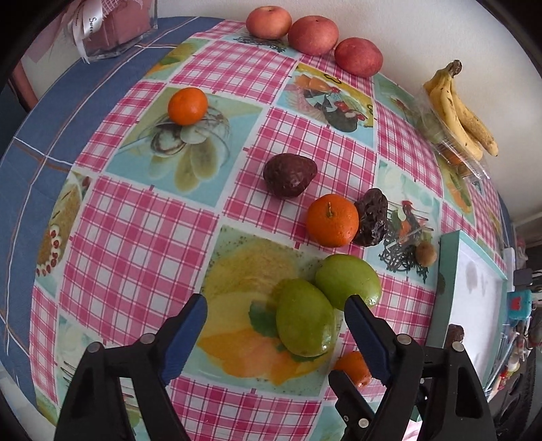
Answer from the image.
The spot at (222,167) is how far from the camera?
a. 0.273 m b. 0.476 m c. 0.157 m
c. 0.157 m
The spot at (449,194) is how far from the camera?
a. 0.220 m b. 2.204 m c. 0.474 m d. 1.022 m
a. 0.220 m
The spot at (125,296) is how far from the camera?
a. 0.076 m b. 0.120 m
b. 0.120 m
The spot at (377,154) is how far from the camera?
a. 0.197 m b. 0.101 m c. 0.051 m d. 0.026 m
a. 0.197 m
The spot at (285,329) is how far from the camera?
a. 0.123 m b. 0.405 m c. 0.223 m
a. 0.123 m
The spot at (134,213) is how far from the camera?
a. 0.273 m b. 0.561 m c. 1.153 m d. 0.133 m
d. 0.133 m
